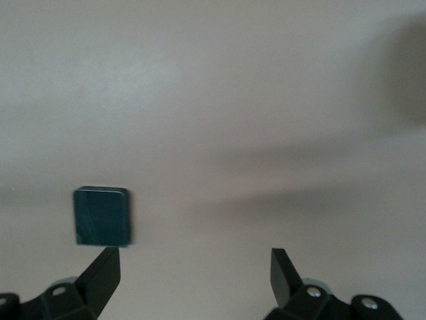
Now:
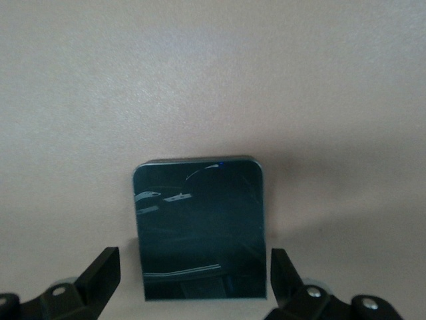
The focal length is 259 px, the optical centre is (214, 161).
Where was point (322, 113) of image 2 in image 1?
[154, 175]
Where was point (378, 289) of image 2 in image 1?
[177, 249]
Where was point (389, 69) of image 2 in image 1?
[182, 161]
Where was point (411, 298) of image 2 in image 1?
[191, 254]
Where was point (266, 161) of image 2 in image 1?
[131, 192]
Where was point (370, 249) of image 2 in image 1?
[174, 233]
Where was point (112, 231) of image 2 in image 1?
[64, 215]
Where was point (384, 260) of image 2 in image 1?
[180, 238]
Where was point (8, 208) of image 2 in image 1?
[17, 201]
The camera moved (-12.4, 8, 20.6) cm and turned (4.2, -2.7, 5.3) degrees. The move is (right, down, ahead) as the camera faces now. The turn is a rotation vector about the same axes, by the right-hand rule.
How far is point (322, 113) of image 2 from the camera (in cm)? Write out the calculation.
Same point in image 1: (154, 175)
Lens distortion: small
Corrected for the turn = (154, 175) rotated by (-4.2, 2.7, -5.3) degrees = (169, 199)
Disparity in x = 169 − 322 = -153 px
Pixels from centre = 169 − 214 = -45 px
Depth = (focal length × move right − pixels from centre × move ahead) / disparity = (259 × (-12.4) − (-45) × 20.6) / (-153) = (-3211.6 − (-927)) / (-153) = -2284.6 / (-153) = 14.9 cm
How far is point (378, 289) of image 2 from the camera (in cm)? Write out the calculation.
Same point in image 1: (177, 249)
Lens distortion: small
Corrected for the turn = (177, 249) rotated by (-4.2, 2.7, -5.3) degrees = (198, 273)
Disparity in x = 198 − 378 = -180 px
Pixels from centre = 198 − 214 = -16 px
Depth = (focal length × move right − pixels from centre × move ahead) / disparity = (259 × (-12.4) − (-16) × 20.6) / (-180) = (-3211.6 − (-329.6)) / (-180) = -2882 / (-180) = 16.0 cm
